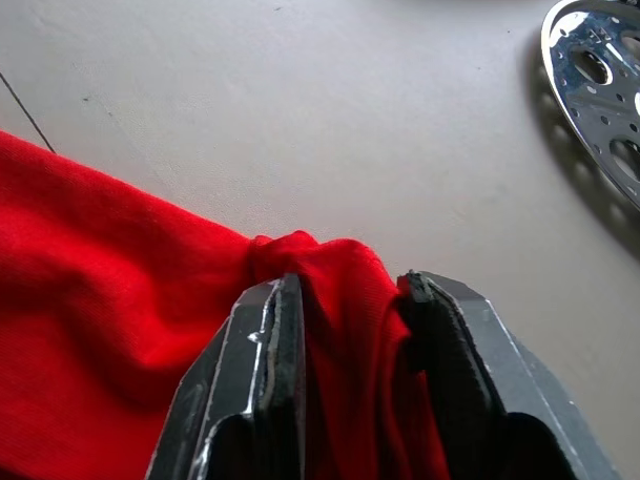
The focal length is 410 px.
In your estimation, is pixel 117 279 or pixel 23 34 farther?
pixel 23 34

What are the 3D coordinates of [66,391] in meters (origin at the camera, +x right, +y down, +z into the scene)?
(-0.055, 0.033, 0.089)

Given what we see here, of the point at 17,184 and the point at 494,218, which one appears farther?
the point at 494,218

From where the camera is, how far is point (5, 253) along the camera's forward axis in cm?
9.2

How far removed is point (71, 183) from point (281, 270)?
0.06m

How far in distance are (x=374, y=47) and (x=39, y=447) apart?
0.600 ft

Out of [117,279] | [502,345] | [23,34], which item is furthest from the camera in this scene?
[23,34]

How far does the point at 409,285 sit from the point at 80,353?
0.07 m

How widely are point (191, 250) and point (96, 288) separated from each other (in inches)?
0.98

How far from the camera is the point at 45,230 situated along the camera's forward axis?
10.1cm

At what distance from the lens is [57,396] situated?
3.45 inches

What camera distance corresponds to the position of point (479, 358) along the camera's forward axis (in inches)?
2.55

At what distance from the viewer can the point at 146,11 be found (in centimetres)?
15.3

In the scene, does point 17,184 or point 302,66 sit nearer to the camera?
point 17,184

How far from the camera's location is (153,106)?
0.444ft

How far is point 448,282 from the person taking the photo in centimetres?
8.8

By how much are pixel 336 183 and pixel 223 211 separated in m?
0.04

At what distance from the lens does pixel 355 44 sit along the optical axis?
0.18m

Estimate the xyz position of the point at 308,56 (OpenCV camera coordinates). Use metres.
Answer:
(-0.005, -0.075, 0.169)

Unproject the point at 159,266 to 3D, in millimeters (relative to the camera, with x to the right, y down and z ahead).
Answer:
(-41, 7, 105)

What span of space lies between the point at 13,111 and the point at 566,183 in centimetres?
20.9

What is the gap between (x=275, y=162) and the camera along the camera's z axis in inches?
5.50

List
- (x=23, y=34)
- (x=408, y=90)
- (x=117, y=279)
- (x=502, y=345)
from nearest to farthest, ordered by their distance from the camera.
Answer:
(x=502, y=345)
(x=117, y=279)
(x=23, y=34)
(x=408, y=90)
